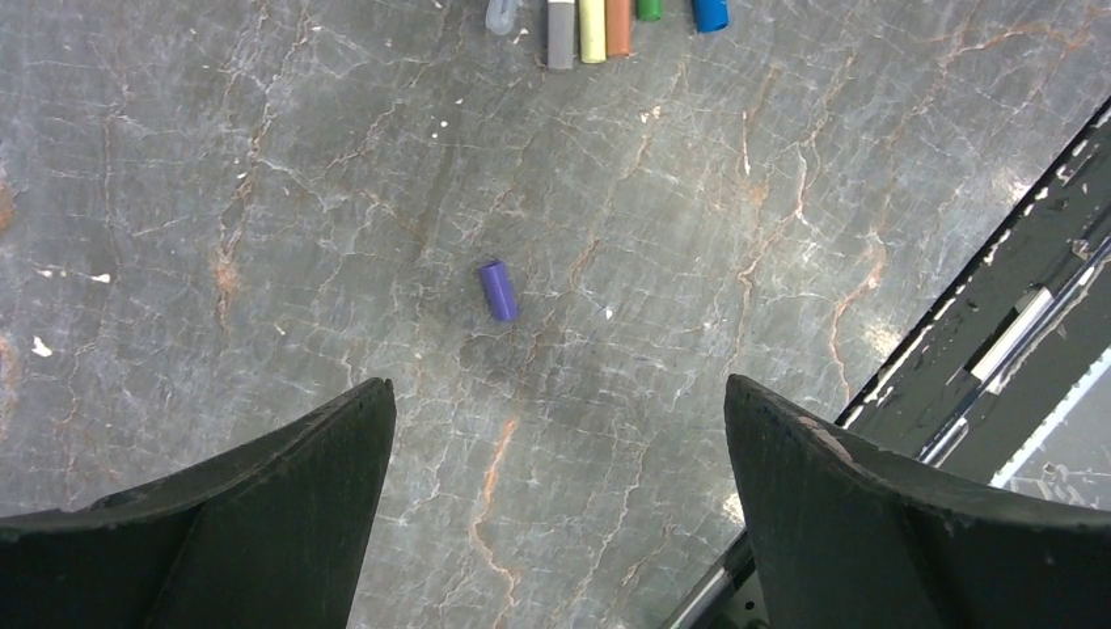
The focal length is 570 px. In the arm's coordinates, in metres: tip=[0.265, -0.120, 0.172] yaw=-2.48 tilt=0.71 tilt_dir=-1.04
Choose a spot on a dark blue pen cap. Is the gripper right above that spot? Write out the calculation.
Dark blue pen cap: pixel (495, 274)
Going straight down, the gripper lands at: (527, 296)
Gap right in the image ~ -0.016 m
Gap up in the image ~ 0.014 m
Image right, in the arm's axes = (cos(yaw), sin(yaw)) = (cos(-2.48), sin(-2.48)) = (-0.789, -0.614)
Image up, in the arm's axes = (-sin(yaw), cos(yaw)) = (0.614, -0.789)
Move = gap right * image right + gap up * image up = -0.016 * (-0.789, -0.614) + 0.014 * (0.614, -0.789) = (0.021, -0.001) m
Target = tip + move = (0.265, -0.120) + (0.021, -0.001) = (0.286, -0.121) m
Distance to move = sqrt(0.021**2 + (-0.001)**2) = 0.021 m
Lined up (within 0.02 m)? 0.021 >= 0.02, so no
